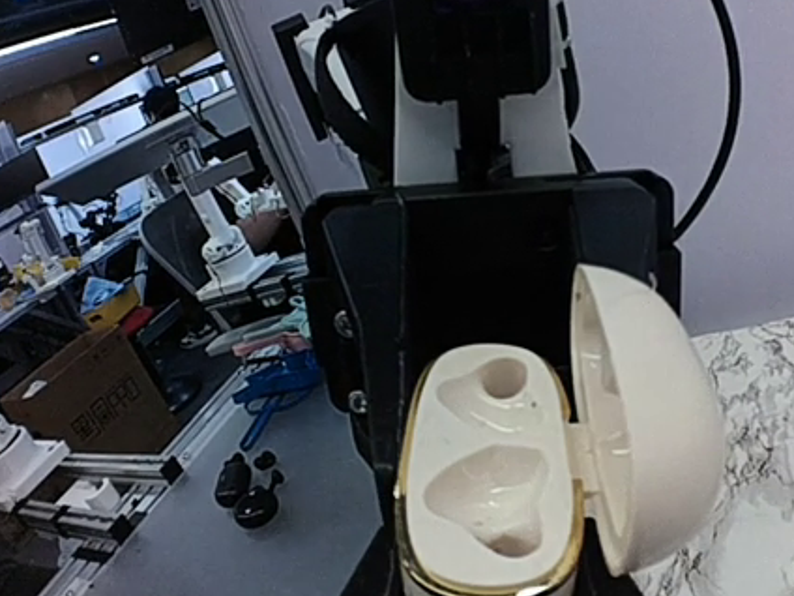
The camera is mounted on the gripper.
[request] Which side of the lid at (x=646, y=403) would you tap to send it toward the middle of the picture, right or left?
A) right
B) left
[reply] A
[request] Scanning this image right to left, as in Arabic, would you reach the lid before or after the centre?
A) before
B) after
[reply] A
